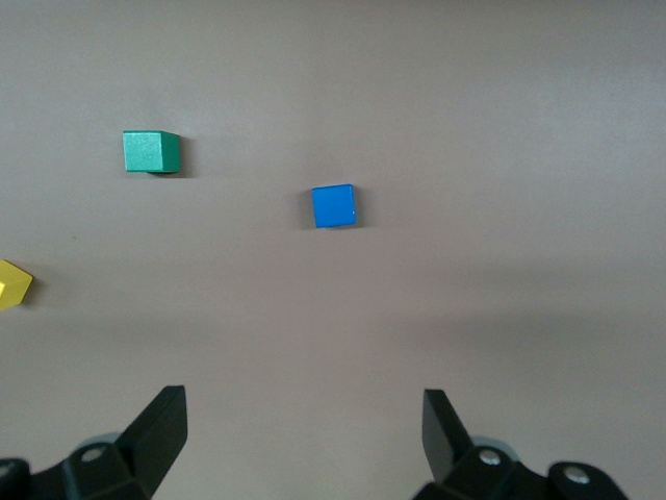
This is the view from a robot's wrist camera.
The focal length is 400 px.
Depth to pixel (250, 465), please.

24.7 inches

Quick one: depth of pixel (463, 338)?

22.7 inches

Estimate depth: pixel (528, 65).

20.0 inches

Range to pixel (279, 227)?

21.9 inches

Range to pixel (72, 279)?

22.8 inches

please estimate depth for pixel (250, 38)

20.2 inches

